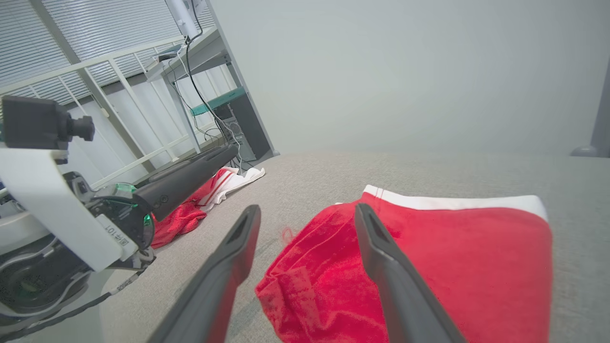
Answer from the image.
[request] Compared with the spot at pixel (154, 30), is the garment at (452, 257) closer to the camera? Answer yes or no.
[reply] Yes
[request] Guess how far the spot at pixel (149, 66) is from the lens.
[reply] 1380 mm
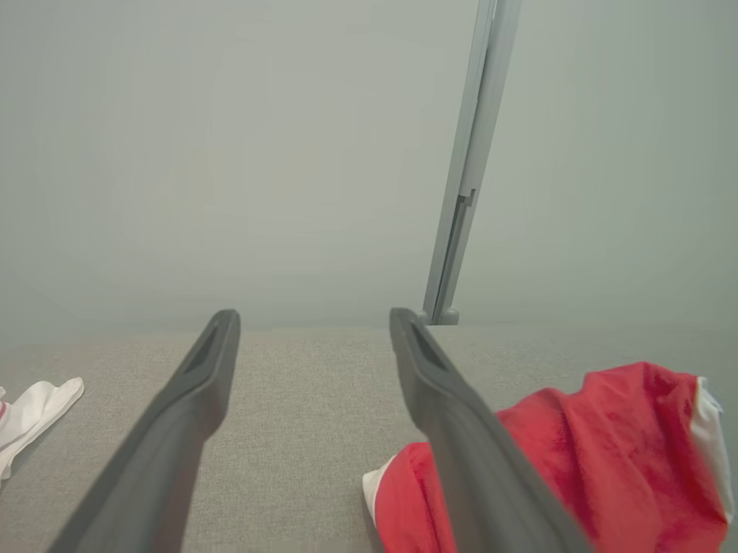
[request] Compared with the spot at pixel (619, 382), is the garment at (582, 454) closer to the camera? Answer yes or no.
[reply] Yes
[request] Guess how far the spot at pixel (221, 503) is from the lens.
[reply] 241 mm
